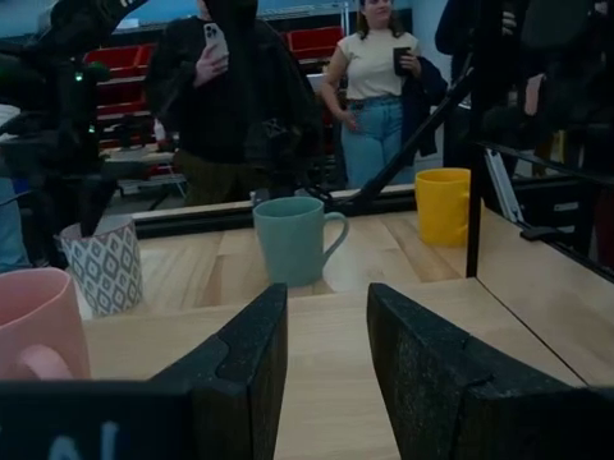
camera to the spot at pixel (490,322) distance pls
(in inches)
About 13.3 in from the camera.
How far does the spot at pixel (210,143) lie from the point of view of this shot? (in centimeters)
The camera is 119.7 cm from the spot at pixel (210,143).
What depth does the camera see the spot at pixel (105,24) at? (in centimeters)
Close to 46.7 cm.
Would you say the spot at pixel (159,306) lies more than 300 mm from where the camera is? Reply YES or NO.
YES.
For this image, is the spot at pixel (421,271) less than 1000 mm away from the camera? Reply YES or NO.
YES.
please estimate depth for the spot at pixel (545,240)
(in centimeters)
The depth is 63.4 cm.
